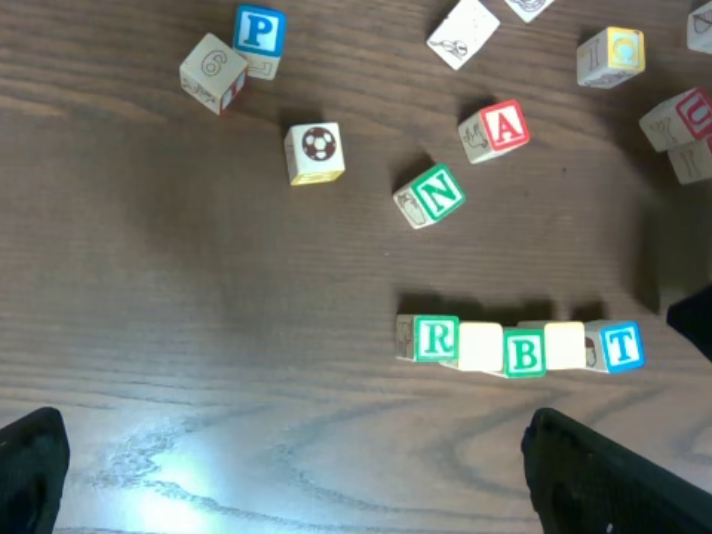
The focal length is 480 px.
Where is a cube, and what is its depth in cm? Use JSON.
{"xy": [611, 54], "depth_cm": 33.5}
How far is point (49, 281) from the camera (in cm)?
29.3
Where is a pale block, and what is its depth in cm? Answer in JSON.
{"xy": [312, 141], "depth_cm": 29.4}
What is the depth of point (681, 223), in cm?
37.1
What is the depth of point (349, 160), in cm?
33.0
